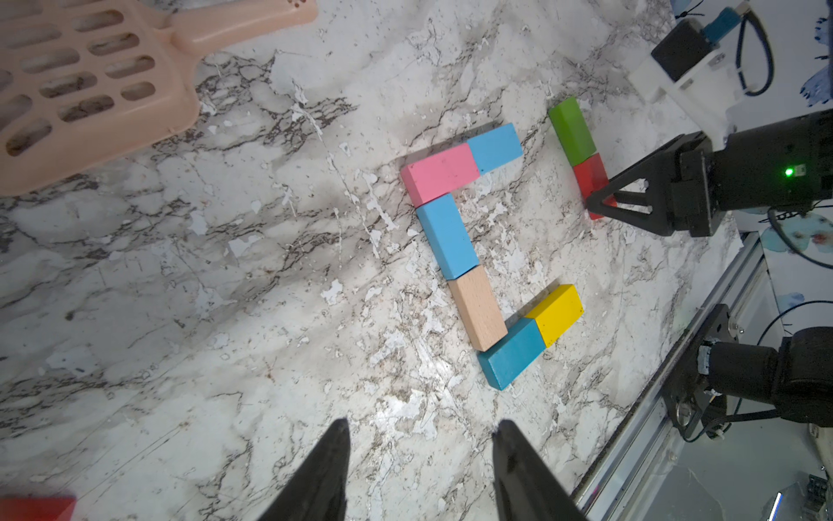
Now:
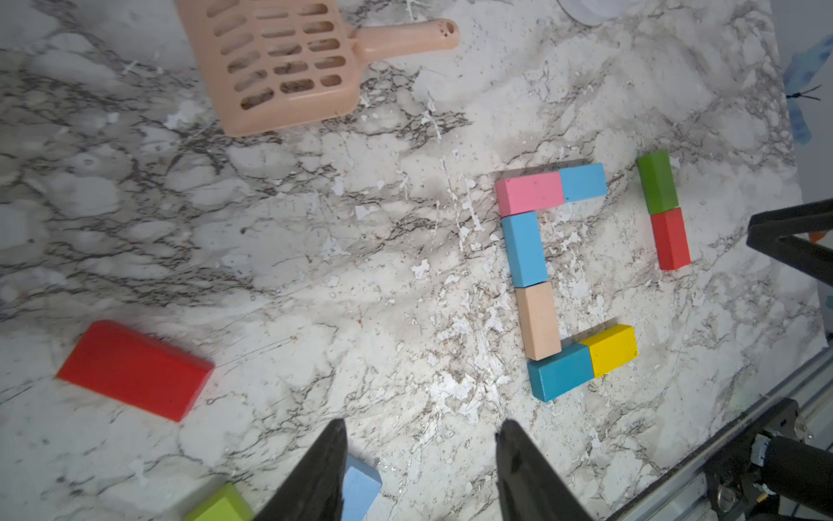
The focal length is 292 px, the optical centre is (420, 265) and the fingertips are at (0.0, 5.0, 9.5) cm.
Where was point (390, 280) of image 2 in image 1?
[297, 316]
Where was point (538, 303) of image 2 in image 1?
[473, 292]
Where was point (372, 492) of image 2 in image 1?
out of view
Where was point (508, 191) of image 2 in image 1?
[414, 178]
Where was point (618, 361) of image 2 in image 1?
[566, 322]
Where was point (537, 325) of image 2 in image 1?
[477, 315]
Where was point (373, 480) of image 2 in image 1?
out of view
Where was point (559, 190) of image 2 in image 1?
[472, 163]
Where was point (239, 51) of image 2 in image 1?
out of view
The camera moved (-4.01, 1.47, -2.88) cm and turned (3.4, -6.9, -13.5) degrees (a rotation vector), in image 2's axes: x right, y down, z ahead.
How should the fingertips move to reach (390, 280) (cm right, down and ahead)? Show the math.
Same point in image 1: (297, 316)
Lens distortion: small
Without the rotation = (297, 316) rotated by (-3.4, 6.9, 13.5) degrees = (325, 306)
Disparity in x = 325 - 390 = -65 px
Pixels from centre = 325 - 420 = -95 px
Depth = (focal length × move right - pixels from centre × move ahead) / disparity = (292 × (-4.01) - (-95) × (-2.88)) / (-65) = (-1170.92 - 273.6) / (-65) = -1444.52 / (-65) = 22.2 cm
Right of the camera = (x - centre x) × depth / focal length = (390 - 420) × 22.2 / 292 = -2.3 cm
Down from the camera = (y - centre y) × depth / focal length = (280 - 265) × 22.2 / 292 = 1.1 cm
Offset = (right, down, depth) - fingertips = (-2.3, 1.1, 22.2) - (0.0, 5.0, 9.5) = (-2.3, -3.9, 12.7) cm
Would the fingertips close on that exact spot? no
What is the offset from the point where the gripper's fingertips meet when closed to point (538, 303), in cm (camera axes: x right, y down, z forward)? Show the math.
Same point in image 1: (473, 292)
Lens distortion: small
Without the rotation = (473, 292) rotated by (-3.4, 6.9, 13.5) degrees = (500, 327)
Disparity in x = 500 - 538 = -38 px
Pixels from centre = 500 - 420 = 80 px
Depth = (focal length × move right - pixels from centre × move ahead) / disparity = (292 × (-4.01) - 80 × (-2.88)) / (-38) = (-1170.92 - (-230.4)) / (-38) = -940.52 / (-38) = 24.8 cm
Right of the camera ≈ 10.0 cm
Down from the camera ≈ 3.0 cm
Offset = (right, down, depth) - fingertips = (10.0, 3.0, 24.8) - (0.0, 5.0, 9.5) = (10.0, -2.0, 15.3) cm
Would the fingertips close on that exact spot? no
